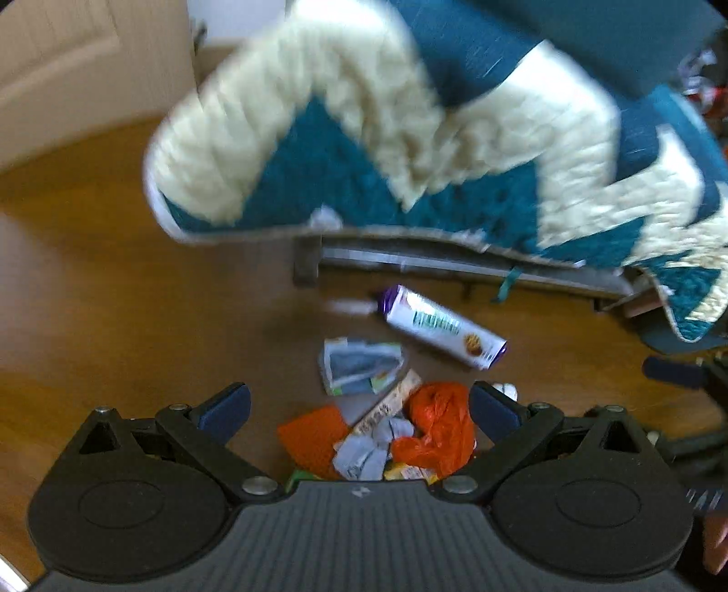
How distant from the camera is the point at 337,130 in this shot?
0.183 metres

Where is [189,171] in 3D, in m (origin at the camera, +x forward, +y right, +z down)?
(0.174, -0.101, -0.078)

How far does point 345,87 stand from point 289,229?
135 mm

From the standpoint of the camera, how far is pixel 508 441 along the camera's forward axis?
2.95 inches

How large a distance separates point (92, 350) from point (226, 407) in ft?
1.545

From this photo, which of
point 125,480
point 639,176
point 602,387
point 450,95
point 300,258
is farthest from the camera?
point 602,387

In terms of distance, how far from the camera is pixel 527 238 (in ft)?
0.909

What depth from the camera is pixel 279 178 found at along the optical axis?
0.681 ft

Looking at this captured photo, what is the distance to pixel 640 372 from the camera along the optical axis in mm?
558

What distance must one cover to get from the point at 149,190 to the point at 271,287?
31.1 centimetres

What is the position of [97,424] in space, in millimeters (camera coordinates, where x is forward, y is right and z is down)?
(72, -76, 35)

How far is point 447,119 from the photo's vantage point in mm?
170

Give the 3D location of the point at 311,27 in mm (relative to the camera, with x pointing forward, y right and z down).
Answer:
(122, -23, -132)

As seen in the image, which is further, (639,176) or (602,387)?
(602,387)

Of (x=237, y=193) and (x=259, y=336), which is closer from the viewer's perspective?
(x=237, y=193)

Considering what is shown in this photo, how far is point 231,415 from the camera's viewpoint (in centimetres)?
11.5

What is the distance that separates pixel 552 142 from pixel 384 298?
1.018 feet

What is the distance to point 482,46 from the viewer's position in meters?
0.132

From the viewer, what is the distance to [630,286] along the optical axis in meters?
0.466

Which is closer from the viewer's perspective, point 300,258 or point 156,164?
point 156,164

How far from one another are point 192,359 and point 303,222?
29.4 cm

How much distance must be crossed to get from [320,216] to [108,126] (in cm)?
63.9

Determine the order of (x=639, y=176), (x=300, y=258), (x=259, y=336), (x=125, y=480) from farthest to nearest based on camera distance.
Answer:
(x=259, y=336) > (x=300, y=258) > (x=639, y=176) > (x=125, y=480)
